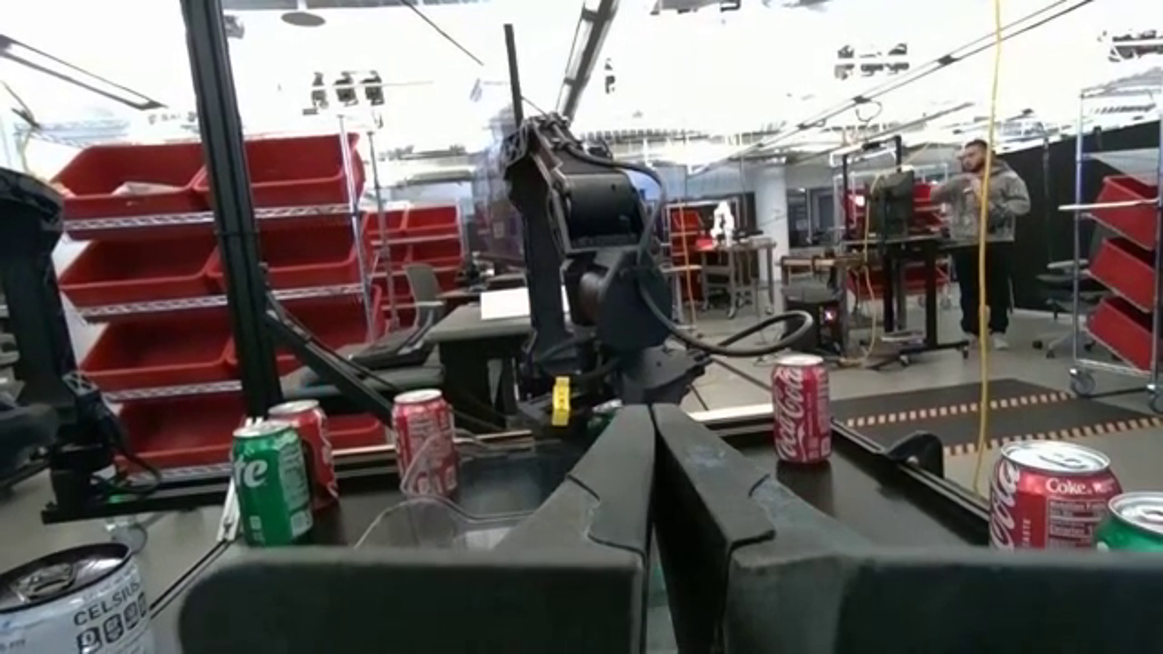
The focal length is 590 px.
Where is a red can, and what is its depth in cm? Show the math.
Position in the image: (802, 406)
Opposite edges: (775, 410), (829, 407)
Size in pixels = √((829 - 775)² + (410 - 407)²) = 54 px
Actual size ≈ 6.3 cm
Depth = focal length × actual size / size in pixels = 590 × 6.3 / 54 = 68.8 cm
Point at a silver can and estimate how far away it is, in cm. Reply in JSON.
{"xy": [75, 605], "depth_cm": 24.3}
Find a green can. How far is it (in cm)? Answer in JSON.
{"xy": [273, 487], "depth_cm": 60.6}
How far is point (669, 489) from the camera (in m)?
0.084
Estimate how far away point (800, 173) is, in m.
5.526
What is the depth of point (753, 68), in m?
5.080
